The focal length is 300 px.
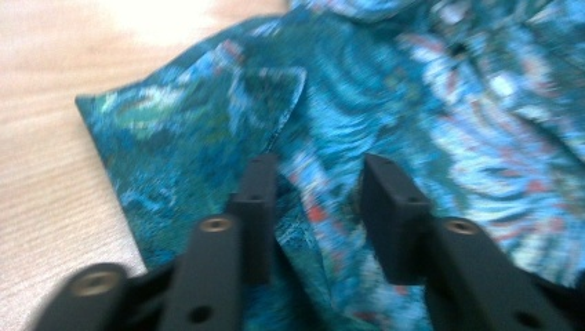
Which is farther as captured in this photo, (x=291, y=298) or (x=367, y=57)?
(x=367, y=57)

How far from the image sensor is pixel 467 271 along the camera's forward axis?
5.5cm

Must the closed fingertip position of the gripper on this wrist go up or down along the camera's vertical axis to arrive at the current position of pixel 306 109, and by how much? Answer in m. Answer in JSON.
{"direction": "up", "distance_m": 0.030}

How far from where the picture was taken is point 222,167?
10.2cm

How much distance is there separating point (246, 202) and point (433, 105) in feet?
0.395

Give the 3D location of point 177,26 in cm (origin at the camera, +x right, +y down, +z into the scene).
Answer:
(-5.9, -7.2, 15.4)

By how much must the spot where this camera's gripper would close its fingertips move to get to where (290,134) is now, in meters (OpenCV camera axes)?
(-0.011, -0.018, 0.003)

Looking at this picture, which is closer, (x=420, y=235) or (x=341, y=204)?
(x=420, y=235)

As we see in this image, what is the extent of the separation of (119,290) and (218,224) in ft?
0.077

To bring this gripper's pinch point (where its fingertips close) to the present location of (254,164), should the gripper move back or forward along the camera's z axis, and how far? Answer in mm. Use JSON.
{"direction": "back", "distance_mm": 19}

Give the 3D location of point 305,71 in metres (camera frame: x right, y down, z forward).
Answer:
(0.007, -0.043, 0.138)

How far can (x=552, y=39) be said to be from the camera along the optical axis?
0.595 ft

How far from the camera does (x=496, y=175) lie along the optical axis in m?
0.140

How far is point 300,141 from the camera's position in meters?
0.116

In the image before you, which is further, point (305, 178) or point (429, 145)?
point (429, 145)

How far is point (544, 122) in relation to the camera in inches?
6.15

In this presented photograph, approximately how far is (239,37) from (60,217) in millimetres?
101

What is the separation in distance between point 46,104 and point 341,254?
0.135 metres

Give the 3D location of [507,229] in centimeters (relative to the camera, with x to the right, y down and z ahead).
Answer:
(9.4, 2.8, 12.8)

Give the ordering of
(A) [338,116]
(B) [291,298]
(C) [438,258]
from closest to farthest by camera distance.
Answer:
(C) [438,258]
(B) [291,298]
(A) [338,116]

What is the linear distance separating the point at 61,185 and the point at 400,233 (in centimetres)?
12.1

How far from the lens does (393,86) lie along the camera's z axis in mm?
151

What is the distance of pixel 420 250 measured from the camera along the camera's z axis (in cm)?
7.5

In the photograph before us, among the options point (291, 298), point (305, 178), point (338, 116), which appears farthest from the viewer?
point (338, 116)

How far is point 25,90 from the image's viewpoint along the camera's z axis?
0.416 feet

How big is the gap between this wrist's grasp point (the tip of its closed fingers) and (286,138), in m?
0.021

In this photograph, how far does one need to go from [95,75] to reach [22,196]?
0.060m
